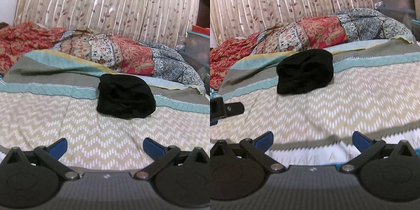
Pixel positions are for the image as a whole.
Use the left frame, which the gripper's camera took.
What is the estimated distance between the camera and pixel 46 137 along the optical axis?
27.6cm

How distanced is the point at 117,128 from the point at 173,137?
193mm

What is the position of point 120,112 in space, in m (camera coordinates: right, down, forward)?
(0.052, 0.025, 0.392)

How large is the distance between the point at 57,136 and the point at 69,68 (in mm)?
413

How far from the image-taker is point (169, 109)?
18.35 inches

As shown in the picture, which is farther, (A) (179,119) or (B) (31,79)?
(B) (31,79)

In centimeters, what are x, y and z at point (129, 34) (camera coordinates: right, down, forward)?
(27.2, -79.8, 116.4)

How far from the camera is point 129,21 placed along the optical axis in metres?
1.060

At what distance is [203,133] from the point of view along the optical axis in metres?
0.359

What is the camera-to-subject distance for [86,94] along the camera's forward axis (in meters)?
0.480

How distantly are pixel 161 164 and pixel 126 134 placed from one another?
28.3 cm

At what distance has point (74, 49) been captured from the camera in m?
0.646

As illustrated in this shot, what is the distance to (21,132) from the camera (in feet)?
0.877

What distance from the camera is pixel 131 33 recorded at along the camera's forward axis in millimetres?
1155

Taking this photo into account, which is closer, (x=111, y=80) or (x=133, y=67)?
(x=111, y=80)

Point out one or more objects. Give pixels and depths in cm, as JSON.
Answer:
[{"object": "black pants", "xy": [125, 100], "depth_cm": 39.5}]

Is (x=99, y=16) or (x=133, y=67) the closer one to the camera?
(x=133, y=67)

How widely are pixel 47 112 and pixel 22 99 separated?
149mm
